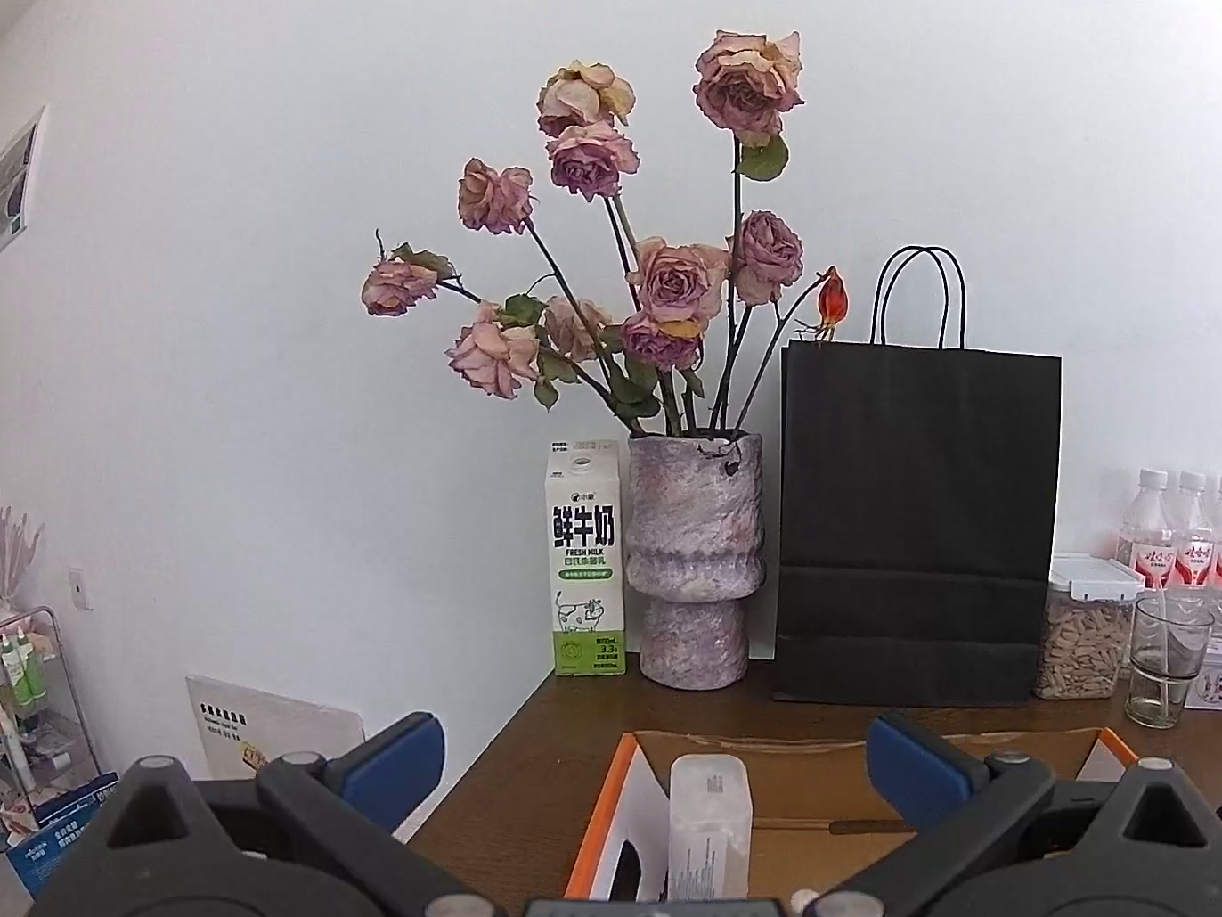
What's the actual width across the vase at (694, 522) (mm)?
Roughly 129 millimeters.
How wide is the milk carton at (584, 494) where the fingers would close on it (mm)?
The milk carton at (584, 494): about 71 millimeters.
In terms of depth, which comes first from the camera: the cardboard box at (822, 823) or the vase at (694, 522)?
The cardboard box is nearer the lens.
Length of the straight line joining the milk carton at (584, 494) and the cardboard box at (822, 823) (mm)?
Around 373 millimeters.
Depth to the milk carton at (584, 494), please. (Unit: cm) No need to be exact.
Roughly 64 centimeters.
